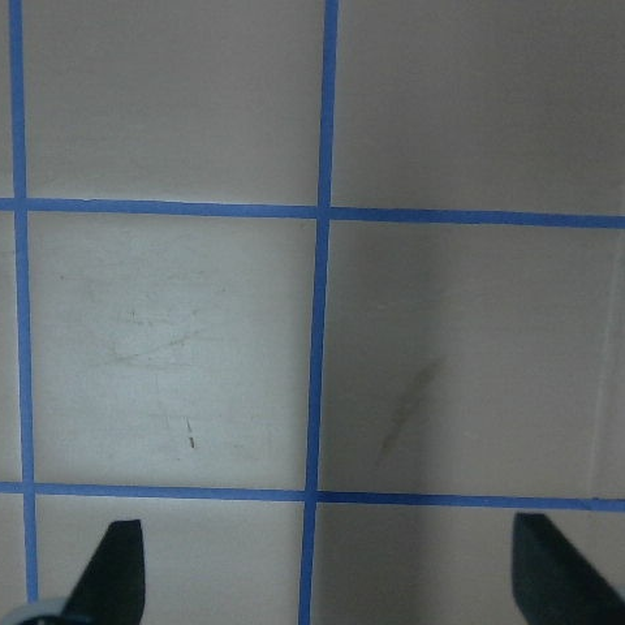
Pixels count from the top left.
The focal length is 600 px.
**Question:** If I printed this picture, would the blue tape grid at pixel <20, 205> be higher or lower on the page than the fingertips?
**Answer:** In the picture, the blue tape grid at pixel <20, 205> appears higher than the fingertips.

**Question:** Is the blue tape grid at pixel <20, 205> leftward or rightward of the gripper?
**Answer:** Should be left.

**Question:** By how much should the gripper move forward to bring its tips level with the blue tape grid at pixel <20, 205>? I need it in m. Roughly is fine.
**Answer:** Around 0.34 m forward.

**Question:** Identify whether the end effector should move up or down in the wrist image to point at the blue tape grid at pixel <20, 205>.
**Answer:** It has to go up to point at the blue tape grid at pixel <20, 205>.

